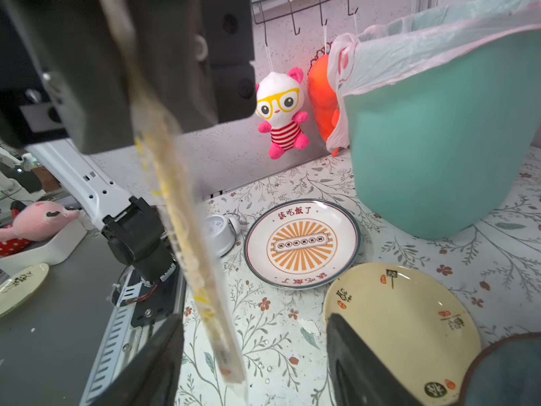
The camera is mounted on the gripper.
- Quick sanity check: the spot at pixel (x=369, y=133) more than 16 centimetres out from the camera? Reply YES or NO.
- YES
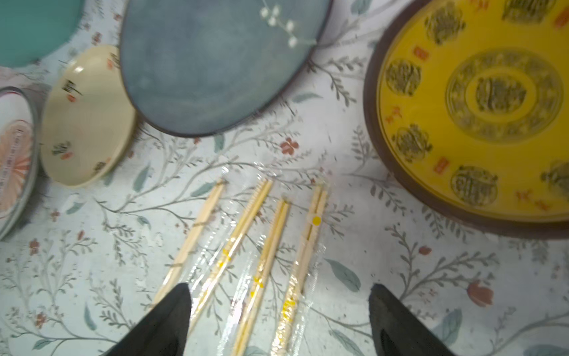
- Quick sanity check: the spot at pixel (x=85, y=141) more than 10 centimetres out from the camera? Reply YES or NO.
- YES
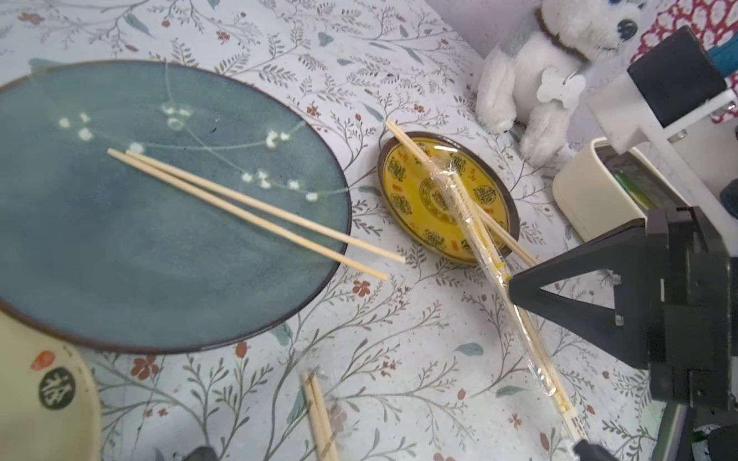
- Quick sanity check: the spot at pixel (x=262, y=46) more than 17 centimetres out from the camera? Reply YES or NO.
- YES
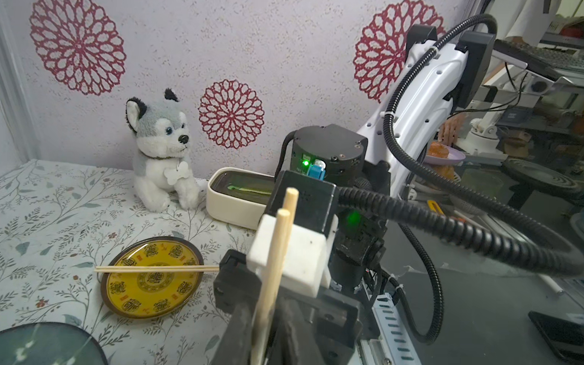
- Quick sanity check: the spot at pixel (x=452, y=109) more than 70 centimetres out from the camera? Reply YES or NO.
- NO
